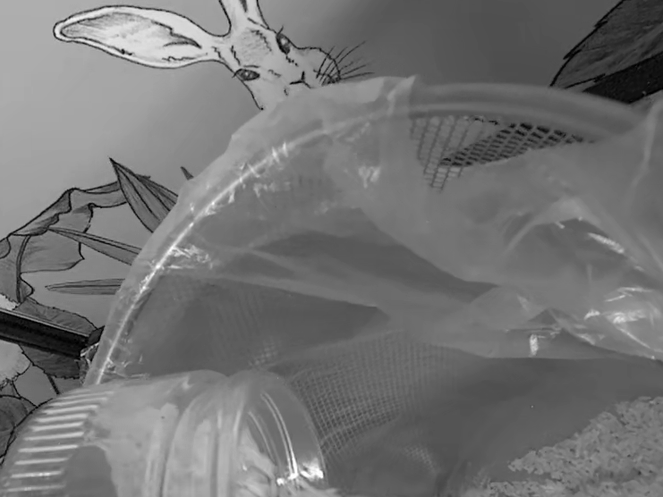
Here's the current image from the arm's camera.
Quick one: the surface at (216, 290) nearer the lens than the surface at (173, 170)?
Yep.

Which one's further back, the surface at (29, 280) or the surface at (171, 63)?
surface at (29, 280)

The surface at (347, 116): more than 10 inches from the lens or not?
Nope.

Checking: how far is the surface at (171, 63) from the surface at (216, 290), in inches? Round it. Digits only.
9

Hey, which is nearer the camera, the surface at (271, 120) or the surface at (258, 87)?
surface at (271, 120)

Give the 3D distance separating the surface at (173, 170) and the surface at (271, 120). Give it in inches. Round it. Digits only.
13

